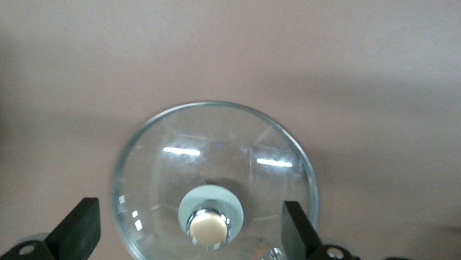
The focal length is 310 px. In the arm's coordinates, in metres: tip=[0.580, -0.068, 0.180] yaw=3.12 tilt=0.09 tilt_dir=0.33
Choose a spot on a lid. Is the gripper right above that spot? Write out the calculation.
Lid: pixel (216, 145)
Spot straight below the gripper: (215, 135)
Offset right in the image ≈ 0.000 m
Offset up in the image ≈ -0.011 m
Image right, in the arm's axes = (cos(yaw), sin(yaw)) = (cos(3.12), sin(3.12)) = (-1.000, 0.022)
Image up, in the arm's axes = (-sin(yaw), cos(yaw)) = (-0.022, -1.000)
Move = offset right × image right + offset up × image up = 0.000 × (-1.000, 0.022) + (-0.011) × (-0.022, -1.000) = (0.000, 0.011) m
Goal = tip + move = (0.580, -0.068) + (0.000, 0.011) = (0.580, -0.057) m
Distance to move = √(0.000² + 0.011²) = 0.011 m
Lined up (within 0.02 m)? 0.011 < 0.02, so yes
